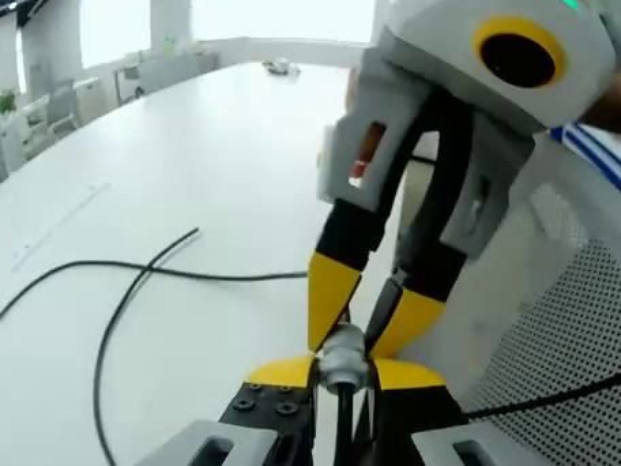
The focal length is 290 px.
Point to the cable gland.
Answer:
(341, 360)

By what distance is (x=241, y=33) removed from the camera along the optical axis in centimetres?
204.5

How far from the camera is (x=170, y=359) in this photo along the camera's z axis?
245mm

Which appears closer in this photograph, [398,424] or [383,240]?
[398,424]

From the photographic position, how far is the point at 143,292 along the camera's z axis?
30.4 centimetres

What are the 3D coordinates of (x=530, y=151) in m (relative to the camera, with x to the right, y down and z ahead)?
(0.095, -0.036, 0.096)

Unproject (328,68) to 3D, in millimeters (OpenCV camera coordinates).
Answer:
(93, -1035, 1610)

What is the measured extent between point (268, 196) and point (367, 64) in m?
0.375

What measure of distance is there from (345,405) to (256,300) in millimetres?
223

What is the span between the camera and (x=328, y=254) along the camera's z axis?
108 mm

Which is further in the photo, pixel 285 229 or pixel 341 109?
pixel 341 109

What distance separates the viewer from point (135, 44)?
216.4 centimetres

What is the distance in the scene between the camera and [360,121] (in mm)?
104

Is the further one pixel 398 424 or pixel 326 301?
pixel 326 301

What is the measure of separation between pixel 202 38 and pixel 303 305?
9.234 ft

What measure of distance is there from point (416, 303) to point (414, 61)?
0.094 metres

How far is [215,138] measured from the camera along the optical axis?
25.45 inches

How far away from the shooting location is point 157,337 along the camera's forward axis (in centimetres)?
26.1
